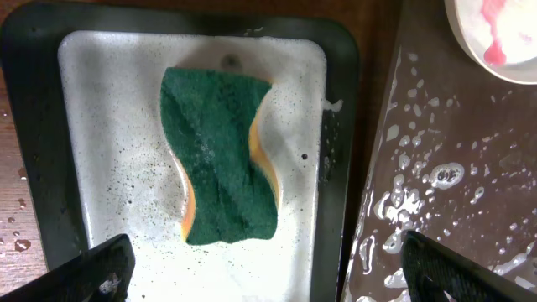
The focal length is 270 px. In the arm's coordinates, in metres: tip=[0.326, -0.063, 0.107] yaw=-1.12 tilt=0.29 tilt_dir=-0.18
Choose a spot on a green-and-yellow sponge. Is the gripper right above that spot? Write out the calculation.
Green-and-yellow sponge: at (223, 155)
Where the gripper would land: (244, 171)
Error right in the image ≈ -0.013 m
Error up in the image ≈ 0.012 m
Image right, in the arm's axes = (cos(yaw), sin(yaw)) = (cos(-1.12), sin(-1.12)) = (0.436, -0.900)
Image up, in the arm's axes = (-sin(yaw), cos(yaw)) = (0.900, 0.436)
Move = error right × image right + error up × image up = -0.013 × (0.436, -0.900) + 0.012 × (0.900, 0.436) = (0.005, 0.017) m
Target = tip + move = (0.326, -0.063) + (0.005, 0.017) = (0.331, -0.046) m
Length of the move = √(0.005² + 0.017²) = 0.018 m
Lined up (within 0.02 m)? 0.018 < 0.02, so yes
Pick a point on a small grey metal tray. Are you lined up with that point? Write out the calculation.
Small grey metal tray: at (42, 50)
Where the gripper would land: (244, 171)
Error right in the image ≈ -0.122 m
Error up in the image ≈ 0.077 m
Image right, in the arm's axes = (cos(yaw), sin(yaw)) = (cos(-1.12), sin(-1.12)) = (0.436, -0.900)
Image up, in the arm's axes = (-sin(yaw), cos(yaw)) = (0.900, 0.436)
Move = error right × image right + error up × image up = -0.122 × (0.436, -0.900) + 0.077 × (0.900, 0.436) = (0.016, 0.143) m
Target = tip + move = (0.326, -0.063) + (0.016, 0.143) = (0.342, 0.080) m
Length of the move = √(0.016² + 0.143²) = 0.144 m
Lined up (within 0.02 m)? 0.144 ≥ 0.02, so no
